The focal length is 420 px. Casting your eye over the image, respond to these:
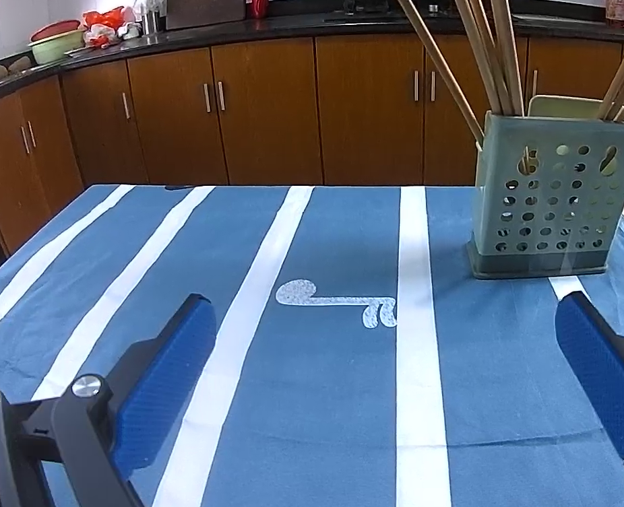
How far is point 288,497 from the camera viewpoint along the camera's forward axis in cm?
19.6

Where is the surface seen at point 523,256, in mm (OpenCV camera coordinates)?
(171, 6, 307)

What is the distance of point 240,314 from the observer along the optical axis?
32.4 centimetres

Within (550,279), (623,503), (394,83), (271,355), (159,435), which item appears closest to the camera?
(159,435)

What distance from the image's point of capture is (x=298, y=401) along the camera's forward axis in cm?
25.0

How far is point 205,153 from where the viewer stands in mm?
1542

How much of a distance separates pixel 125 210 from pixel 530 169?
451 millimetres

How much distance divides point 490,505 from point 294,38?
138.3 cm

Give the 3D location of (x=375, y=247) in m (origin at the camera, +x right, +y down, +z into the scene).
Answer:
(0.058, -0.005, 0.380)

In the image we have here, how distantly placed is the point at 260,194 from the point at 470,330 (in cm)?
29.6

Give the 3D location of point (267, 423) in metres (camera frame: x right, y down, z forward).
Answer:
(-0.030, 0.104, 0.238)

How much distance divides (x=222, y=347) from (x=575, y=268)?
0.295m

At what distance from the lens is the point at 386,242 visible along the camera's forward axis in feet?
1.263

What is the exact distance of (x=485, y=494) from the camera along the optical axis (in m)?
0.178

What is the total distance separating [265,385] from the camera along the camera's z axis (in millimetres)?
264

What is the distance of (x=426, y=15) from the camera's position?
1.222m

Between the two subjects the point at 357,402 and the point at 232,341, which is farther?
the point at 232,341

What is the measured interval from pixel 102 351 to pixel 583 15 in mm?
2222

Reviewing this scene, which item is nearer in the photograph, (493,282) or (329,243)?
(493,282)

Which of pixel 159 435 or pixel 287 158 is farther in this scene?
pixel 287 158

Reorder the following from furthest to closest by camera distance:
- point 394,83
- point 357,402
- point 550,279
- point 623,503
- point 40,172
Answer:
point 40,172 → point 394,83 → point 550,279 → point 357,402 → point 623,503

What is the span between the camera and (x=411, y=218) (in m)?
0.415

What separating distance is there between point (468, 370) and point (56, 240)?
17.79 inches
